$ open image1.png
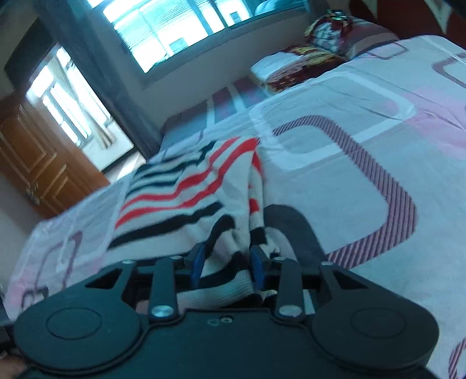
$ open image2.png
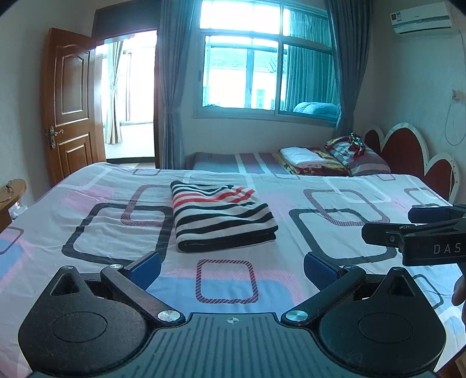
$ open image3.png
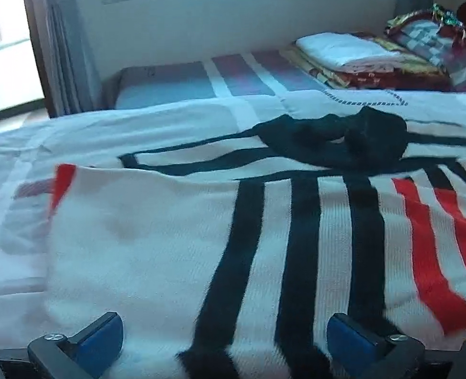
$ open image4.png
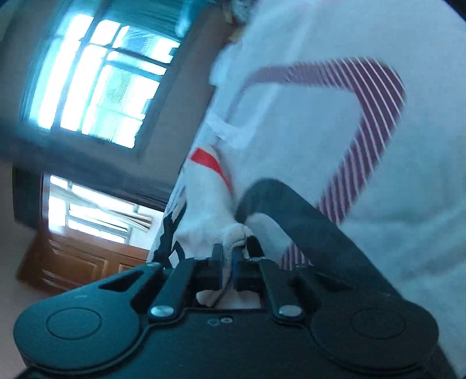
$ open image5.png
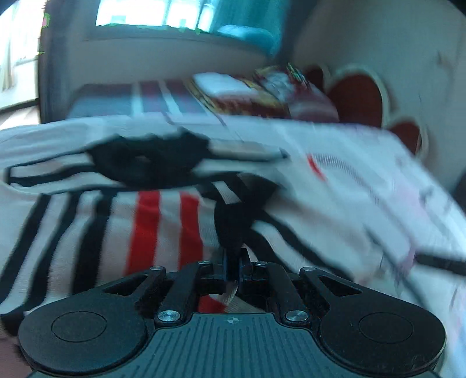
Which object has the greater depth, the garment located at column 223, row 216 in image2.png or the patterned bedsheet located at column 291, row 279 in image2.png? The garment.
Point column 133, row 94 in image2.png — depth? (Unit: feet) 9.9 ft.
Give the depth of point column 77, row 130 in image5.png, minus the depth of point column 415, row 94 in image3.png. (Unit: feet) -0.7 ft.
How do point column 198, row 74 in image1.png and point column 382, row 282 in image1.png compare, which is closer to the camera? Point column 382, row 282 in image1.png.
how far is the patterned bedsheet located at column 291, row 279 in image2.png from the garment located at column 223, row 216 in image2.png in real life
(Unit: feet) 0.7 ft.
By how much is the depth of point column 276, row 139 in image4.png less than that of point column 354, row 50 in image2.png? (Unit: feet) 5.1 ft.
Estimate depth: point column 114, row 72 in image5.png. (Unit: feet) 4.0 ft.
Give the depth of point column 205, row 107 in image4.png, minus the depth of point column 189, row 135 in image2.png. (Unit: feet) -1.1 ft.
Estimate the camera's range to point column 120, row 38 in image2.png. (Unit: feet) 5.1 ft.
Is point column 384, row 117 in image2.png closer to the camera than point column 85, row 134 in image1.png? Yes.
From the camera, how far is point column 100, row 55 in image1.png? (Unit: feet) 4.1 ft.
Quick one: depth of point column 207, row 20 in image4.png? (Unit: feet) 4.6 ft.
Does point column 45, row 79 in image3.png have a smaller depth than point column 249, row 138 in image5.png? No.
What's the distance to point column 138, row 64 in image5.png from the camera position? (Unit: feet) 4.2 ft.
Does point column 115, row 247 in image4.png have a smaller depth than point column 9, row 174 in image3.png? No.
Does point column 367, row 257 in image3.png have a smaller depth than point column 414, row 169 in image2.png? Yes.
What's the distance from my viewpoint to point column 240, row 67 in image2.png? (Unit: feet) 6.6 ft.
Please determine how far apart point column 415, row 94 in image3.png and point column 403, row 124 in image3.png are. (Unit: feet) 0.5 ft.
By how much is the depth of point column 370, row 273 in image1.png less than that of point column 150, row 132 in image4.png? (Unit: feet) 5.2 ft.
